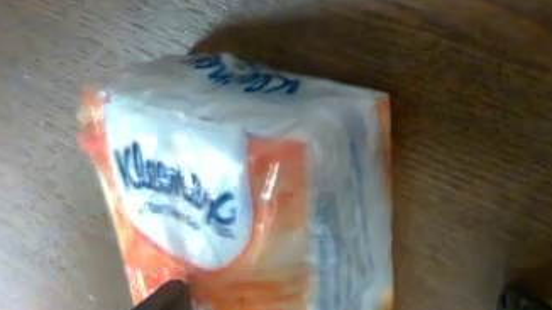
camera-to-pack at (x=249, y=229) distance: 8 cm
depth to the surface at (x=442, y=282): 10 cm
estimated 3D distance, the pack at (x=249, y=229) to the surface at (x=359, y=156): 2 cm
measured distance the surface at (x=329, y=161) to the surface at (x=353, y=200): 1 cm
